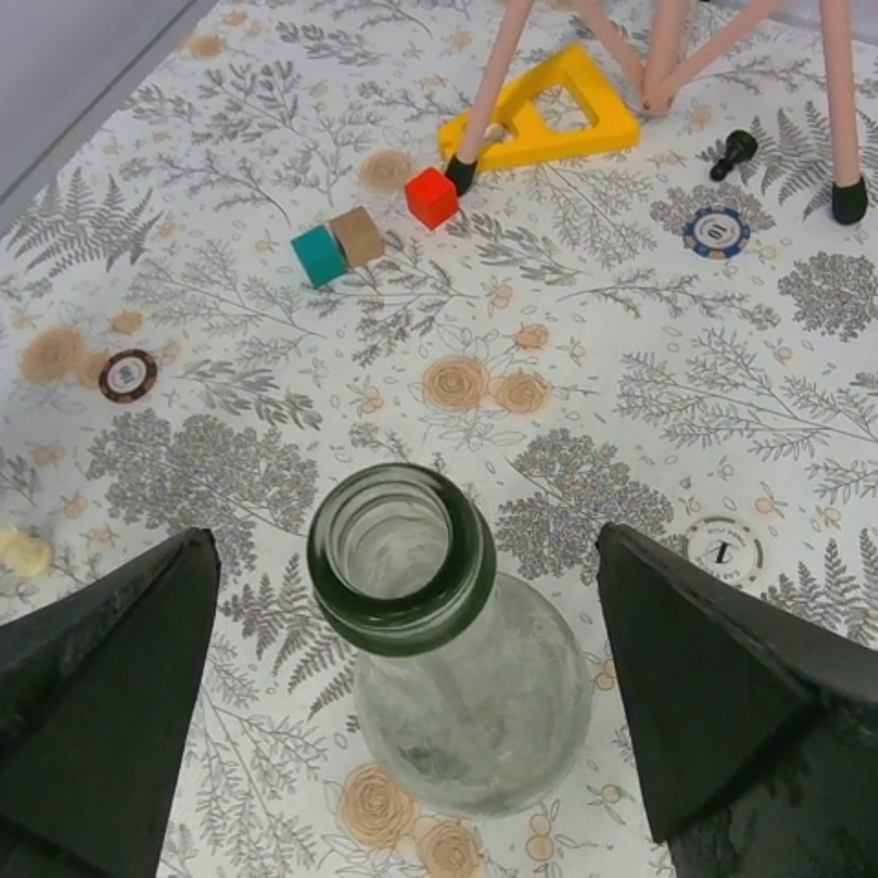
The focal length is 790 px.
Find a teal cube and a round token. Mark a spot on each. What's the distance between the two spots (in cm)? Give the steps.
Teal cube: at (319, 251), depth ≈ 50.8 cm
Round token: at (717, 233), depth ≈ 49.4 cm
Offset in the image plane ≈ 25.1 cm
Depth offset = 50.8 − 49.4 = 1.4 cm
Straight-line distance = √(offset in the image plane² + depth offset²) = √(25.1² + 1.4²) = 25.1 cm
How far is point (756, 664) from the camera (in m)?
0.082
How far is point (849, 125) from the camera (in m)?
0.442
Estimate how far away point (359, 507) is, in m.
0.130
